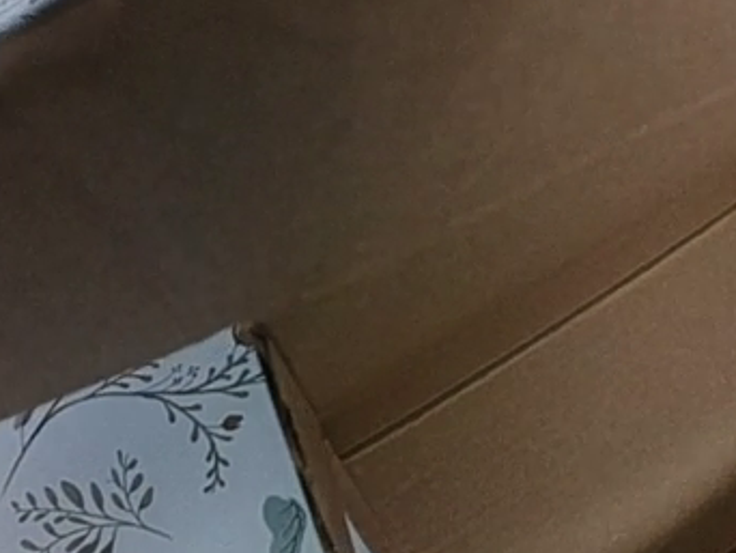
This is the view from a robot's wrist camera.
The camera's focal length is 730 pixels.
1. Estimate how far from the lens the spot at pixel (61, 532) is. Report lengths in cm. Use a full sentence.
From where the picture was taken, the spot at pixel (61, 532) is about 21.0 cm away.
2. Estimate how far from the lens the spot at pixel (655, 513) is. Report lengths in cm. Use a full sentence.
From where the picture was taken, the spot at pixel (655, 513) is about 19.2 cm away.
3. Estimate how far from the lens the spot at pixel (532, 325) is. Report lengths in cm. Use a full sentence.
From where the picture was taken, the spot at pixel (532, 325) is about 19.6 cm away.
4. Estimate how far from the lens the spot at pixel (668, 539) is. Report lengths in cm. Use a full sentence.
From where the picture was taken, the spot at pixel (668, 539) is about 18.9 cm away.
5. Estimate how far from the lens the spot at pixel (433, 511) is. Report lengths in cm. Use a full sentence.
From where the picture was taken, the spot at pixel (433, 511) is about 19.5 cm away.
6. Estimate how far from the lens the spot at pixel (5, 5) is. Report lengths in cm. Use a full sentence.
From where the picture was taken, the spot at pixel (5, 5) is about 31.1 cm away.
